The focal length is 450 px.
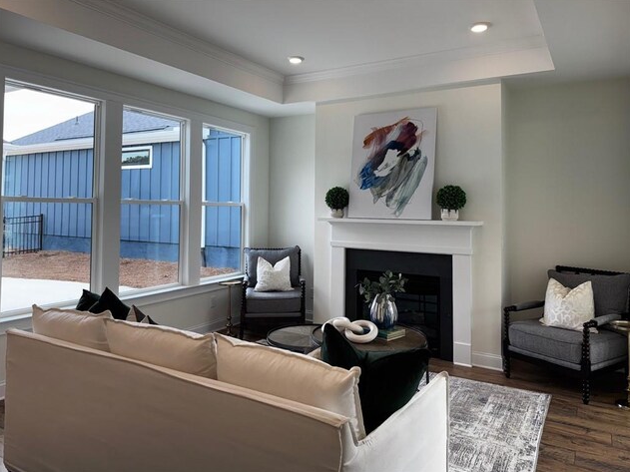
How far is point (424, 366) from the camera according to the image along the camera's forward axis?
1.71 meters

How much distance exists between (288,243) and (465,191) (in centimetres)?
249

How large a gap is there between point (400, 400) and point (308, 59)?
3.61m

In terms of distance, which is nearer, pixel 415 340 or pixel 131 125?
pixel 415 340

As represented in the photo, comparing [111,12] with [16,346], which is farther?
[111,12]

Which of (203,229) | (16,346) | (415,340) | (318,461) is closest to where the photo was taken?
(318,461)

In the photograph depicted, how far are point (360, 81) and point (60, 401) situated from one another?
387cm

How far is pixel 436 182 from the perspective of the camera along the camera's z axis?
4.40 metres

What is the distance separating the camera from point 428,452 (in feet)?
5.94

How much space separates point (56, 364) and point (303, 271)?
383 cm

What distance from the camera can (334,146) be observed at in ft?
16.3

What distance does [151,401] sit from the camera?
180 centimetres

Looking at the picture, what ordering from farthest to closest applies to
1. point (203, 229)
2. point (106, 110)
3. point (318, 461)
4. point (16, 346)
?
1. point (203, 229)
2. point (106, 110)
3. point (16, 346)
4. point (318, 461)

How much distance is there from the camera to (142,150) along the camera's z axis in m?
4.54

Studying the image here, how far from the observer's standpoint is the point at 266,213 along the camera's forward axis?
606cm

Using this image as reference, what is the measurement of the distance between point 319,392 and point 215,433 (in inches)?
16.8

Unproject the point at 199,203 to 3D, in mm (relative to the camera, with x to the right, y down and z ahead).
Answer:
(-1295, -368, 5080)

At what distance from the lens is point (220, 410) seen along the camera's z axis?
5.25ft

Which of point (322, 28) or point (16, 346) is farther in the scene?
point (322, 28)

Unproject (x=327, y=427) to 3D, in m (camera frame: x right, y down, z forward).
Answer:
(0.04, 0.58, 1.37)

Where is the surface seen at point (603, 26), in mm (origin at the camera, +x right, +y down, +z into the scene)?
(1874, -1362, 2954)

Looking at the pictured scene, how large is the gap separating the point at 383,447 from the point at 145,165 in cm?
390

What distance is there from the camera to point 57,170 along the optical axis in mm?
3823
